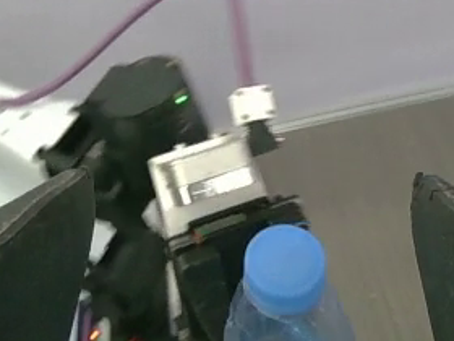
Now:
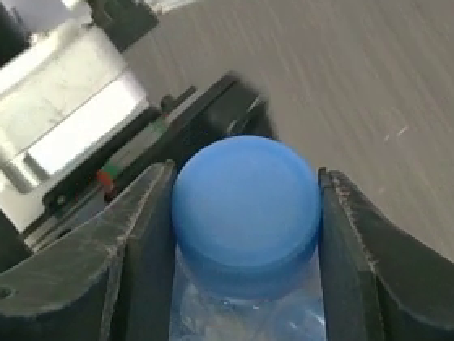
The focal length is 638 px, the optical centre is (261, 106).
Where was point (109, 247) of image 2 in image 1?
on the gripper
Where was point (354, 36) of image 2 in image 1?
[432, 171]
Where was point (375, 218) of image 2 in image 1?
on the gripper
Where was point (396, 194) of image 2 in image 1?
hidden
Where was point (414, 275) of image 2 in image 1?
on the gripper
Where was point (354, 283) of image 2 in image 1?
on the gripper
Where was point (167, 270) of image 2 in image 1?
on the gripper
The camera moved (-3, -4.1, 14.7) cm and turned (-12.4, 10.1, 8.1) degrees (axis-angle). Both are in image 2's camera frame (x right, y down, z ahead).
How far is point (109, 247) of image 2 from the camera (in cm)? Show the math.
Same point in image 1: it moves with the camera, so can't triangulate
Estimated depth ≈ 9.3 cm
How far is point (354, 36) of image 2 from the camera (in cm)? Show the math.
Same point in image 1: (432, 171)
Lens distortion: small
Corrected for the turn = (432, 171) rotated by (12.4, -10.1, -8.1) degrees = (314, 16)
Disparity in x = 314 - 354 = -40 px
Pixels from centre = 314 - 261 = 53 px
Depth = (focal length * move right - pixels from centre * move ahead) / disparity = (638 * (-3) - 53 * 14.7) / (-40) = (-1914 - 779.1) / (-40) = -2693.1 / (-40) = 67.3 cm
